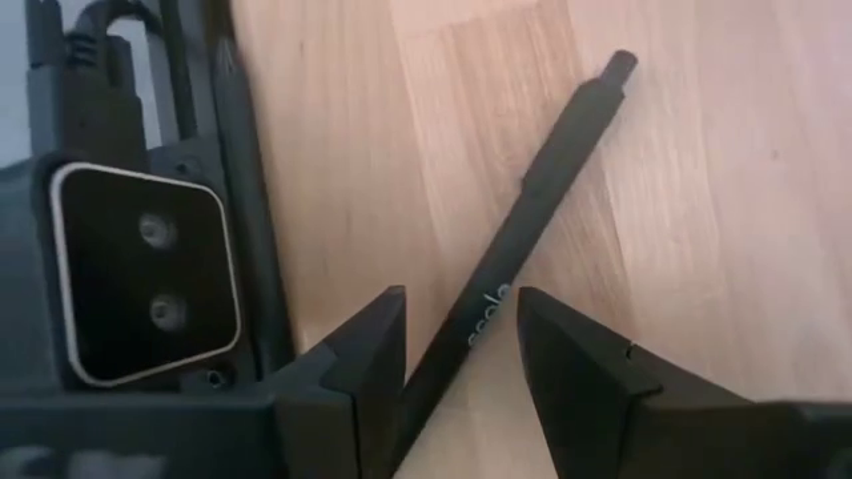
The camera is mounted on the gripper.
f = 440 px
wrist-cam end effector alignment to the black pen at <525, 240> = 1.4 centimeters right, then 1.7 centimeters up
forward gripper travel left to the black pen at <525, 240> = 0.5 centimeters
